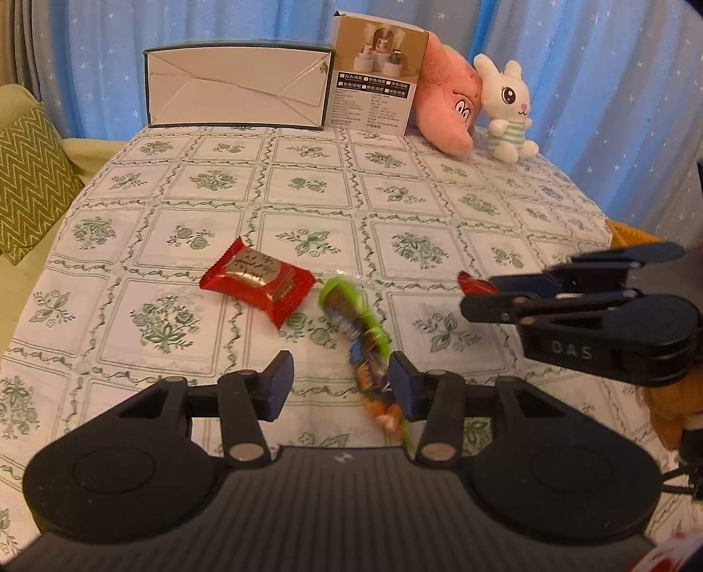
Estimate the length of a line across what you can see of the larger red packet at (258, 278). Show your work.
Real size ≈ 3.4 cm
Opposite edges: (246, 303), (270, 256)
Size in pixels = √((270 − 246)² + (303 − 256)²) = 53 px
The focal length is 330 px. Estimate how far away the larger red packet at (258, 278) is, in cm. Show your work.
Depth = focal length × real size ÷ size in pixels = 330 × 3.4 ÷ 53 = 21.2 cm
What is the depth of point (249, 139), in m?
0.396
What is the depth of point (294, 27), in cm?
61.7
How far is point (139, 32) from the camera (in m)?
0.584
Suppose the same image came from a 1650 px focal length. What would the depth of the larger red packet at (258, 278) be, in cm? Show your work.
Depth = focal length × real size ÷ size in pixels = 1650 × 3.4 ÷ 53 = 105.8 cm
